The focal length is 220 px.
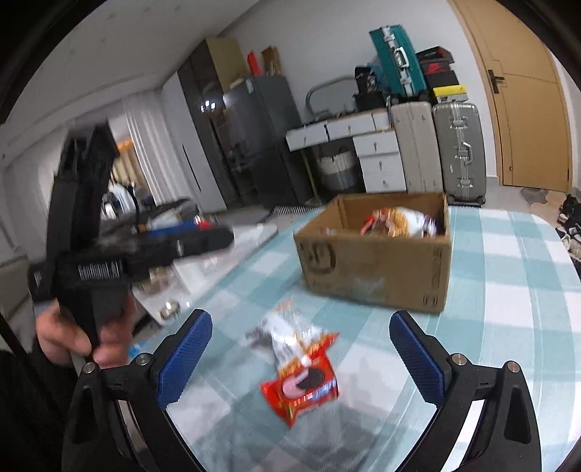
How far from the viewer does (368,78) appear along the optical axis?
124.3 centimetres

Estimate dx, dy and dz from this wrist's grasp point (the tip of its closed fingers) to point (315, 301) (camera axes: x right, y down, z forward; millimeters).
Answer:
(23, 39, 207)

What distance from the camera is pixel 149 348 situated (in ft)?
1.101

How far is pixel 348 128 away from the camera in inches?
60.73

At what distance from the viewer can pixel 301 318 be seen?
0.249 metres

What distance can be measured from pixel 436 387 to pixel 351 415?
15.6cm

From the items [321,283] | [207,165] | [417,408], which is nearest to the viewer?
[417,408]

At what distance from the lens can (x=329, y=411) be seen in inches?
7.06

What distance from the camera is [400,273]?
23.1 cm

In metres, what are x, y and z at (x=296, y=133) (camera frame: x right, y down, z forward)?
(-0.036, -1.046, 1.773)

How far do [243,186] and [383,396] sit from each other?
8.982 ft

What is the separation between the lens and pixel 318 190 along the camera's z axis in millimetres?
2211

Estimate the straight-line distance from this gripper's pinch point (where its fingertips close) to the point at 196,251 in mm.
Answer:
75

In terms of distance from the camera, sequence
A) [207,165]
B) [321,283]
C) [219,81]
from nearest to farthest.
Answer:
[321,283], [219,81], [207,165]

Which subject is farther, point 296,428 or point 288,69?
point 288,69

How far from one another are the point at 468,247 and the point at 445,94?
1.548 metres

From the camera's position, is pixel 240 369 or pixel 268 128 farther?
pixel 268 128

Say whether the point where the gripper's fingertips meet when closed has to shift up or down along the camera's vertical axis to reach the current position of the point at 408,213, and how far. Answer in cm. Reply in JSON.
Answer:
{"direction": "up", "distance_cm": 8.6}

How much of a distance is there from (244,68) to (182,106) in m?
1.060

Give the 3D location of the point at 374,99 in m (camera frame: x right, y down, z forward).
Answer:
(0.569, -1.165, 1.336)

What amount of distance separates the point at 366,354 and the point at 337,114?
2154mm

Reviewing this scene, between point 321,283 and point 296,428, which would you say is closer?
point 296,428

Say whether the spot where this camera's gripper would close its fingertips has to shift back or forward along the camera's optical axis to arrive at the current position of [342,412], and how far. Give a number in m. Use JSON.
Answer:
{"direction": "forward", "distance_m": 0.045}

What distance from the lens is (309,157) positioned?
2.023 m

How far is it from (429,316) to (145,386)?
0.936 ft

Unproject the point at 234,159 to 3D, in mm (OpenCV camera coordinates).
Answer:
(-795, -1113, 2434)

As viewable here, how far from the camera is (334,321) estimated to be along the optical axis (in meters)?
0.289
